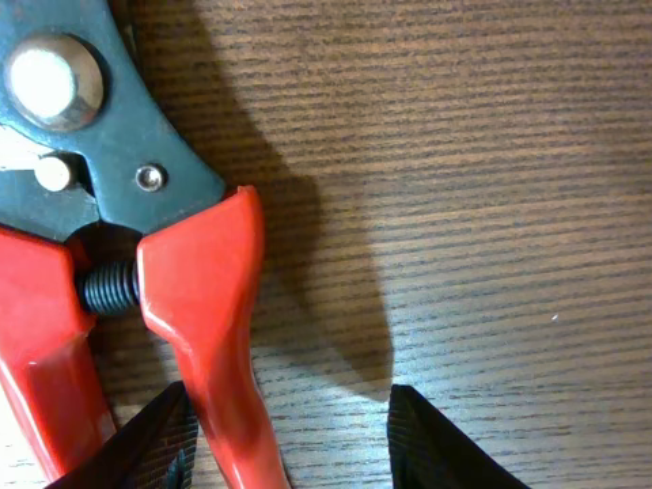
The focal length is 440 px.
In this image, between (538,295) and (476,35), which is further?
(538,295)

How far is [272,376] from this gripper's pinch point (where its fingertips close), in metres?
0.008

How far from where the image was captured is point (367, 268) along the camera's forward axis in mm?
94

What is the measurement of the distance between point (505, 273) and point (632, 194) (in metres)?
0.030

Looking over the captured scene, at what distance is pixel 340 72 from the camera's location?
80 millimetres

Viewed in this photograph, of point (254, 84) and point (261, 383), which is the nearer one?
point (254, 84)

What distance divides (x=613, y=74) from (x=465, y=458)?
0.248 feet

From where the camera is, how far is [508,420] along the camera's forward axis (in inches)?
4.47

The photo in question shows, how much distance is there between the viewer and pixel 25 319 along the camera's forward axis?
7.1 cm

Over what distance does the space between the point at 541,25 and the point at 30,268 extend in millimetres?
99

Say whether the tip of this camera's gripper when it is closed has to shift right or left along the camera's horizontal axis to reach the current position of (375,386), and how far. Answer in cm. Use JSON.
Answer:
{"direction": "right", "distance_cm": 1.9}

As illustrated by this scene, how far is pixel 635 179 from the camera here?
3.76 inches

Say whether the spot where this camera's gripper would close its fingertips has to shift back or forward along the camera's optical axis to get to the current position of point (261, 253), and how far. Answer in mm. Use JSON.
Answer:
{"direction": "back", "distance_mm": 18}

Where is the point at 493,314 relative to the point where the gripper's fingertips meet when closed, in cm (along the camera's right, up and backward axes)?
(4.5, 1.9, -0.7)

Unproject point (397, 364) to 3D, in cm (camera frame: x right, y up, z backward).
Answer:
(1.6, -2.8, -10.3)

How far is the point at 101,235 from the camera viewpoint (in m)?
0.080

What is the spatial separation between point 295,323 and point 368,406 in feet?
0.096

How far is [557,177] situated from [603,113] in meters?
0.014

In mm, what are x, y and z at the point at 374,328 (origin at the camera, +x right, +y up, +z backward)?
(10, -19, -99)

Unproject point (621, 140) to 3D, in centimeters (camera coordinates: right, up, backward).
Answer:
(5.9, 2.1, -9.2)

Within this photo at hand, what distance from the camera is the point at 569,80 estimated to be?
0.284 ft

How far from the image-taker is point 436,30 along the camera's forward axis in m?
0.080

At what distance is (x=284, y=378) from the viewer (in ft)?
0.329

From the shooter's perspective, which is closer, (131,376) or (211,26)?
(211,26)

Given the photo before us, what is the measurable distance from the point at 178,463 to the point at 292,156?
6.2cm
